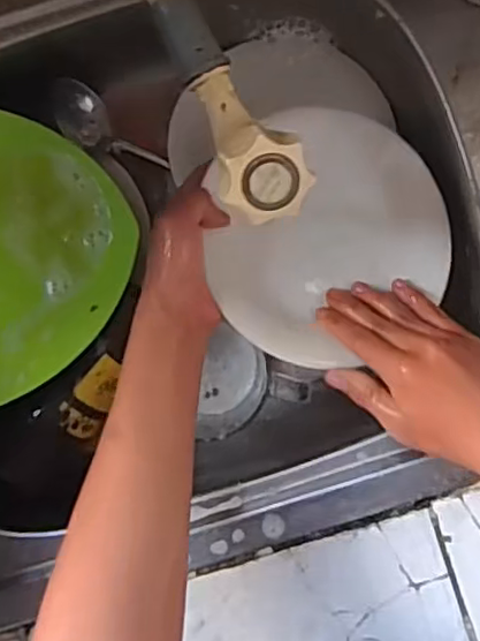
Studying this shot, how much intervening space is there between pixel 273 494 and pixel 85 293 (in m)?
0.21

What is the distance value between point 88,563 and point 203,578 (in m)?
0.16

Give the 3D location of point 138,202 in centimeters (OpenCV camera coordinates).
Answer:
(-8.8, -10.4, 59.4)

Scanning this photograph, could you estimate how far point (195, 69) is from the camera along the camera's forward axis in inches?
15.36

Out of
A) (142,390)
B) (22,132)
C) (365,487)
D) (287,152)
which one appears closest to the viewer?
(287,152)

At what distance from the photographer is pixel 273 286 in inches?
20.38

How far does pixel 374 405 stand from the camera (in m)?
0.48

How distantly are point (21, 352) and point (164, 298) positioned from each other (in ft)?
0.51

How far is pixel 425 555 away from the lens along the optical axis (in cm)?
51.1

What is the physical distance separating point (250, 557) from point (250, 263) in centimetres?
20.6

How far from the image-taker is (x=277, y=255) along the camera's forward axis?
0.52 metres

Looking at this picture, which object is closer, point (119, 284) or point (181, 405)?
point (181, 405)

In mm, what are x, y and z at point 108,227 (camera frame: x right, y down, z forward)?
(-108, -78, 568)

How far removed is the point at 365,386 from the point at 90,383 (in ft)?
0.69

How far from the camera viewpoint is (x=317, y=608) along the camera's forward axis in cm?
51.9

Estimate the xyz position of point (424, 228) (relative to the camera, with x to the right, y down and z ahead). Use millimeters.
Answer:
(143, -73, 532)

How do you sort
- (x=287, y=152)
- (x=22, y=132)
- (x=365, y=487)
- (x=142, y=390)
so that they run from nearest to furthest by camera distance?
1. (x=287, y=152)
2. (x=142, y=390)
3. (x=365, y=487)
4. (x=22, y=132)

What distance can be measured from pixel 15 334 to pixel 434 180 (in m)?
0.35

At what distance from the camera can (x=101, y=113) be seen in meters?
0.59

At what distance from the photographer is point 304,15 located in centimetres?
57.8

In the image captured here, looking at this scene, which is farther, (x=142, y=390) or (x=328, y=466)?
(x=328, y=466)

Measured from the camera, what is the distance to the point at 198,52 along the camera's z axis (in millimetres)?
387
